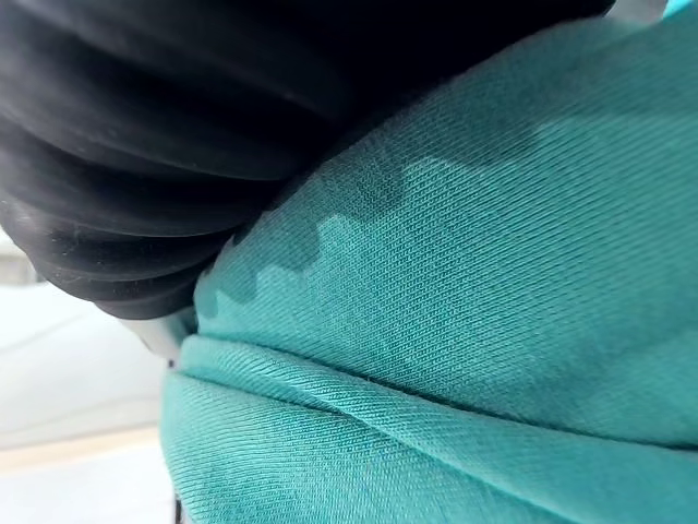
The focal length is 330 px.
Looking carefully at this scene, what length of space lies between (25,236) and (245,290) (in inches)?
1.85

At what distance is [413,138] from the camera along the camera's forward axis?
63mm

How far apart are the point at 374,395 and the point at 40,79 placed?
3.10 inches

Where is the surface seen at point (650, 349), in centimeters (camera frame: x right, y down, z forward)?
(6.5, 1.6, 6.9)

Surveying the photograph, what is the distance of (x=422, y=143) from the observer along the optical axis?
0.063m

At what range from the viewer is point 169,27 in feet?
0.156

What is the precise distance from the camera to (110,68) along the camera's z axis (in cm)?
5.1

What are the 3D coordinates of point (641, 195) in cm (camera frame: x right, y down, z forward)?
(5.7, -1.5, 6.2)

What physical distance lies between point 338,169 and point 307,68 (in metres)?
0.019

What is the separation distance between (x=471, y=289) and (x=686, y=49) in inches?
1.85

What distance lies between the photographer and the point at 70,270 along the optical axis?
72mm

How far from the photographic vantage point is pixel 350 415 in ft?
0.225

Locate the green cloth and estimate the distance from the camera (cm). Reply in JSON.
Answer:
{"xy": [458, 328], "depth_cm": 6.3}

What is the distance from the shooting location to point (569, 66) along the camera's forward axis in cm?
6.6

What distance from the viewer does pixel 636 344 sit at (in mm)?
69
